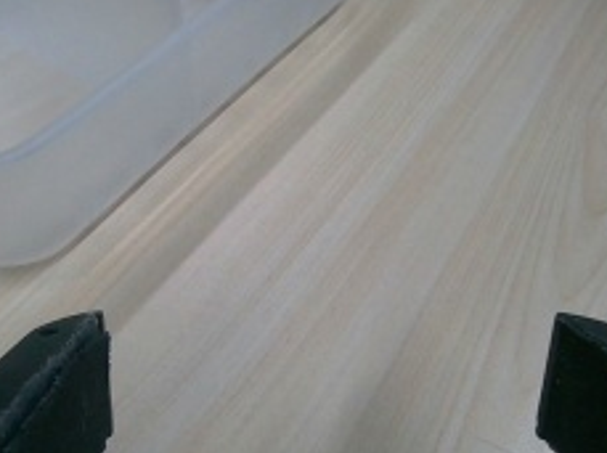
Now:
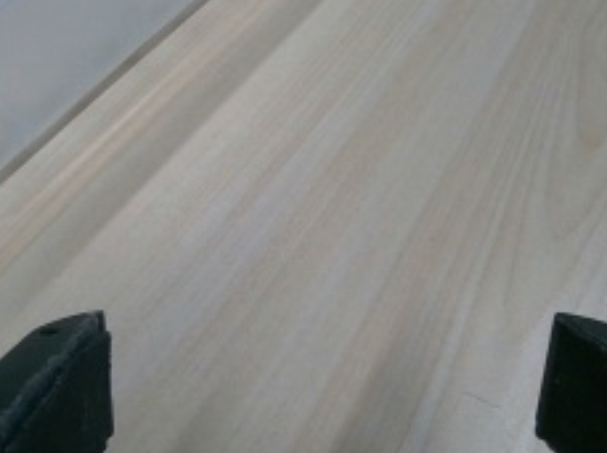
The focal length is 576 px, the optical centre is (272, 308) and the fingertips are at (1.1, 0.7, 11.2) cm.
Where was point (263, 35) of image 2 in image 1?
[298, 118]
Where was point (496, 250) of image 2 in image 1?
[508, 310]
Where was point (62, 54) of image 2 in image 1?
[129, 143]
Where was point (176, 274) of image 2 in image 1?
[220, 330]
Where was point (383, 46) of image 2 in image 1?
[404, 126]
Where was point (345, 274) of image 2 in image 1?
[370, 331]
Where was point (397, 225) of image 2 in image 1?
[417, 287]
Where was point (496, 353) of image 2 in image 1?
[509, 405]
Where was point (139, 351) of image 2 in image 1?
[189, 396]
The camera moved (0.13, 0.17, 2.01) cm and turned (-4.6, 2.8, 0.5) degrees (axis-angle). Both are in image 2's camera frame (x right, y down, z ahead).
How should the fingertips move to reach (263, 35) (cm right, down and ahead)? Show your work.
Match in image 1: (298, 118)
Lens distortion: small
With the camera's turn undone = (298, 118) rotated by (4.6, -2.8, -0.5) degrees = (268, 65)
Parallax in y = 65 - 35 = 30 px
Pixels from centre = 65 - 308 = -243 px
Depth = (focal length * move down - pixels from centre * move ahead) / parallax = (576 * 0.17 - (-243) * 2.01) / 30 = (97.92 - (-488.43)) / 30 = 586.35 / 30 = 19.5 cm
Right of the camera = (x - centre x) * depth / focal length = (263 - 272) * 19.5 / 576 = -0.3 cm
Down from the camera = (y - centre y) * depth / focal length = (35 - 308) * 19.5 / 576 = -9.2 cm
From the fingertips = (right, down, depth) - fingertips = (-0.3, -9.2, 19.5) - (1.1, 0.7, 11.2) = (-1.4, -9.9, 8.3) cm
Between the fingers? no
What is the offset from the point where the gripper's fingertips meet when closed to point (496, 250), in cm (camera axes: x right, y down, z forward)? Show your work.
Match in image 1: (508, 310)
Lens distortion: small
With the camera's turn undone = (508, 310) rotated by (4.6, -2.8, -0.5) degrees = (476, 262)
Parallax in x = 476 - 496 = -20 px
Pixels from centre = 476 - 272 = 204 px
Depth = (focal length * move right - pixels from centre * move ahead) / parallax = (576 * 0.13 - 204 * 2.01) / (-20) = (74.88 - 410.04) / (-20) = -335.16 / (-20) = 16.8 cm
Right of the camera = (x - centre x) * depth / focal length = (496 - 272) * 16.8 / 576 = 6.5 cm
Down from the camera = (y - centre y) * depth / focal length = (250 - 308) * 16.8 / 576 = -1.7 cm
From the fingertips = (right, down, depth) - fingertips = (6.5, -1.7, 16.8) - (1.1, 0.7, 11.2) = (5.4, -2.4, 5.6) cm
Between the fingers? no
